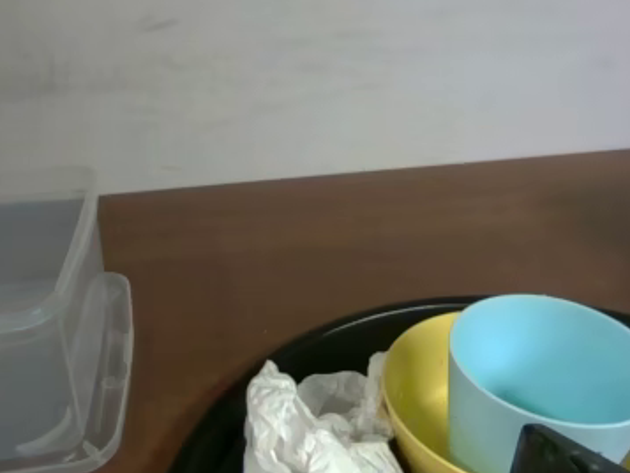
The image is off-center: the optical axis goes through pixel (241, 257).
Operator: What move, in inches along the camera axes (x right, y up, z backward), would bring the gripper's fingertips exactly to the blue cup?
Robot: (5.8, -0.7, -6.7)
